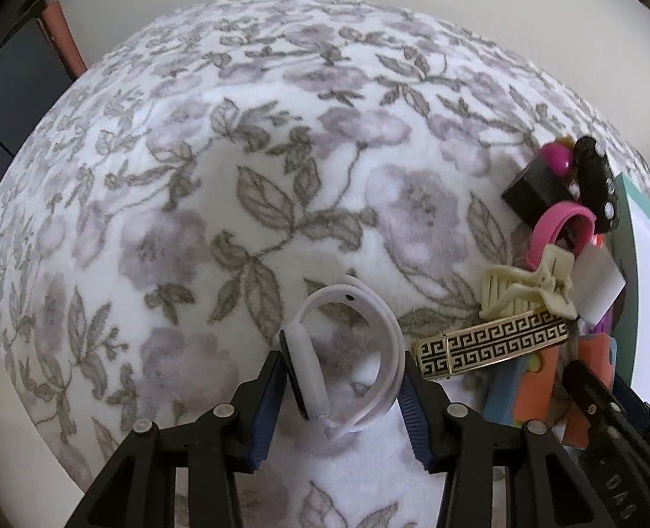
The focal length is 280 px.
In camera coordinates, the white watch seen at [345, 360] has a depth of 13.4 centimetres.
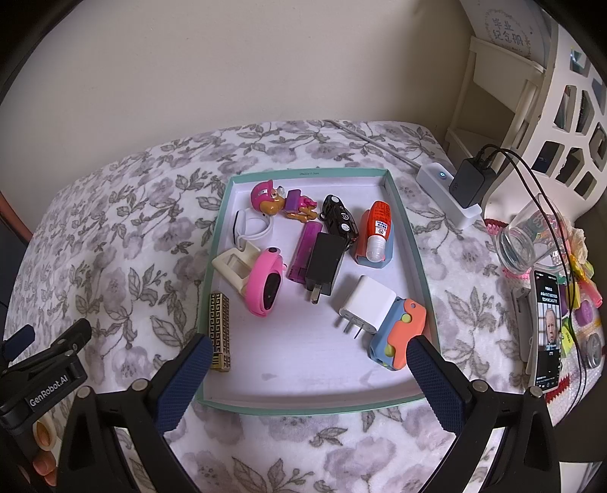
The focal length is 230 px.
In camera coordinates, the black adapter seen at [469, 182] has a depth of 24.2 centimetres.
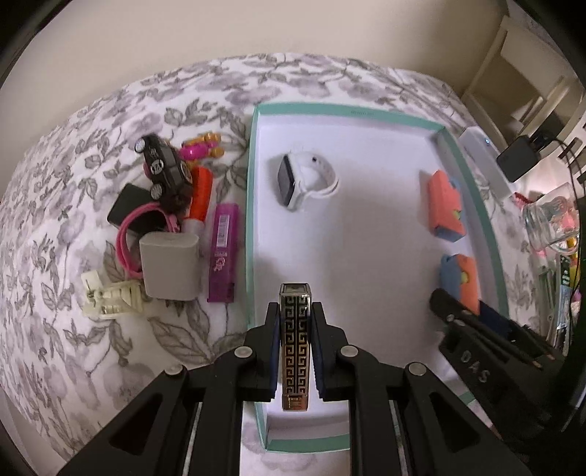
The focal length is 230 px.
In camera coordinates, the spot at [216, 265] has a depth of 16.1 centimetres.
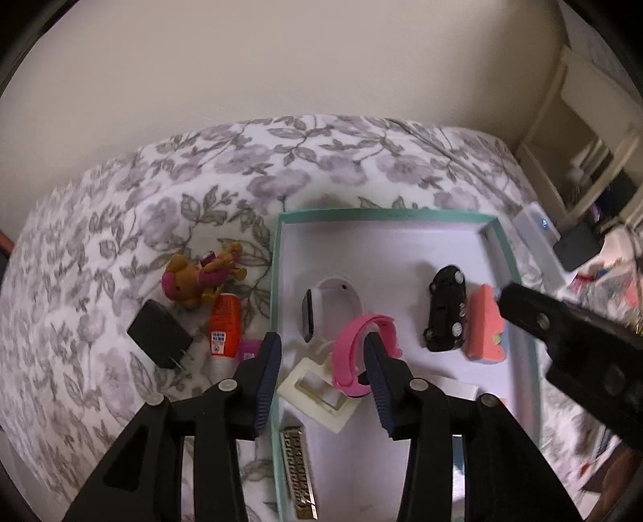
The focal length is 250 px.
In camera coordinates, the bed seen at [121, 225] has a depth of 25.7 centimetres.
